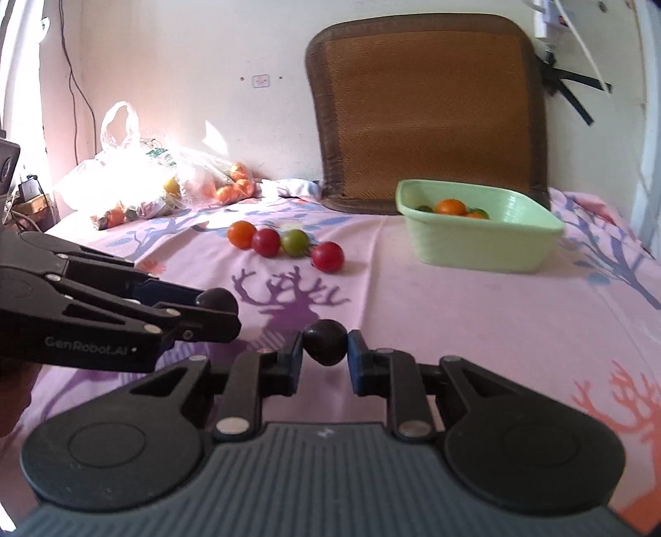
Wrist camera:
Give me the range from the camera to point (233, 88). Measure in mm. Just the number. -> 479
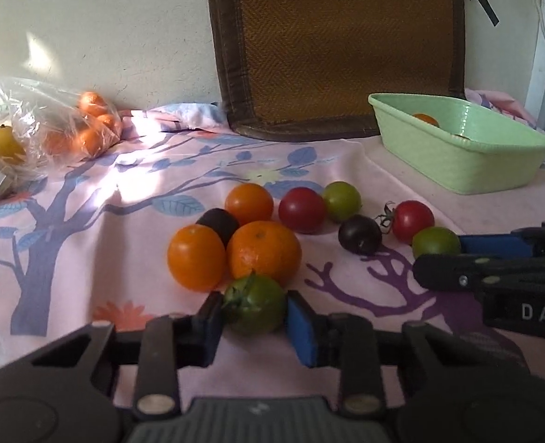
Give me the range from the camera to point (95, 341). Measure in mm. Just the number. -> 80
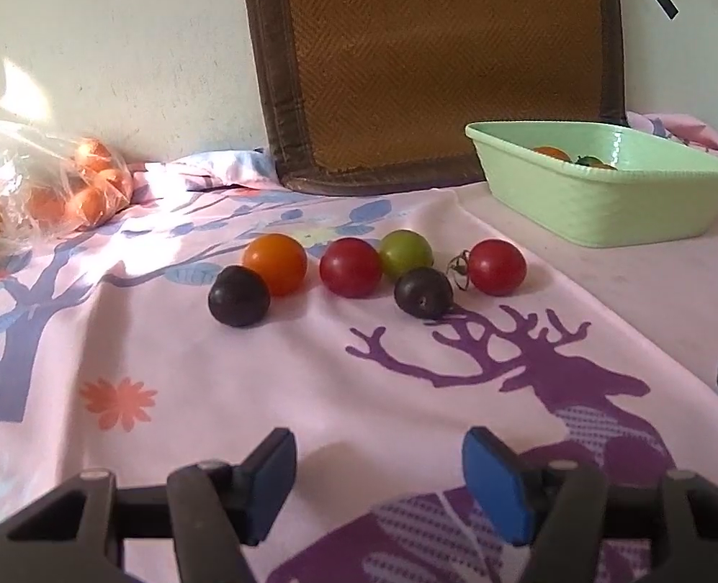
Give me the range from the camera to point (501, 483). Measure in mm. Just the number. -> 109
